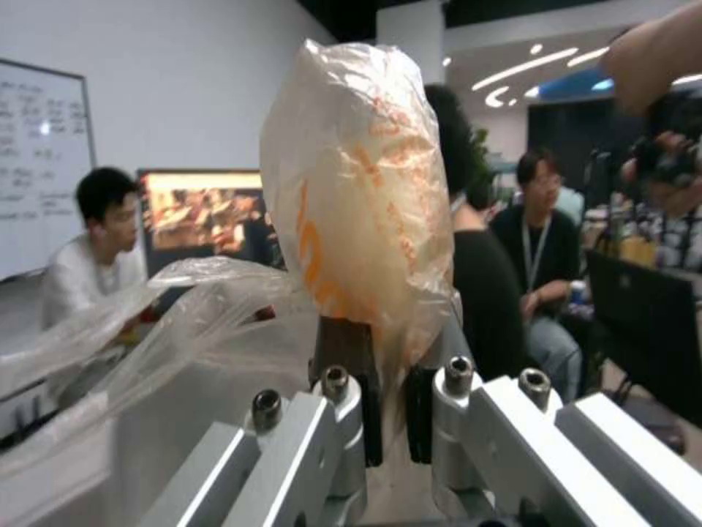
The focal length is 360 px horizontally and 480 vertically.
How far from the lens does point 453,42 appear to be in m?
5.045

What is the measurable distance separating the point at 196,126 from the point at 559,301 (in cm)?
288.7

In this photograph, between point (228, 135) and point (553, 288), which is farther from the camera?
point (228, 135)

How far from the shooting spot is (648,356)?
3.833 feet

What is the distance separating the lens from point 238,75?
3495 millimetres

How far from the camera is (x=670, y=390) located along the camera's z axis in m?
1.089

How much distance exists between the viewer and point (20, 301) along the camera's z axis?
205.0 cm

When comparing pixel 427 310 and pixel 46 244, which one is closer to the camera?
pixel 427 310

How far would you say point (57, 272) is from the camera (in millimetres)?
1283

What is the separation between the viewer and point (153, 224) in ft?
3.659

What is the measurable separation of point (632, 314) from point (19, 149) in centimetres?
288.8

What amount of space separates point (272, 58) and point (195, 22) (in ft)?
3.649

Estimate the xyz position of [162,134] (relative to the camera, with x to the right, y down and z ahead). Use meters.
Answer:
(-1.462, -0.778, 2.749)

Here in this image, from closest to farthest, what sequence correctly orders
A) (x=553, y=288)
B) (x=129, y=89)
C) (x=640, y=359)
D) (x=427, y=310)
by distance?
(x=427, y=310) → (x=640, y=359) → (x=553, y=288) → (x=129, y=89)

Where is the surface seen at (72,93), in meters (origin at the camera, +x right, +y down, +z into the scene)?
(-1.675, -0.787, 2.112)

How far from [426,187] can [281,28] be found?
457.2 centimetres

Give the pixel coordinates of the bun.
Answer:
(358, 197)

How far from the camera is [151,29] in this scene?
2608 mm
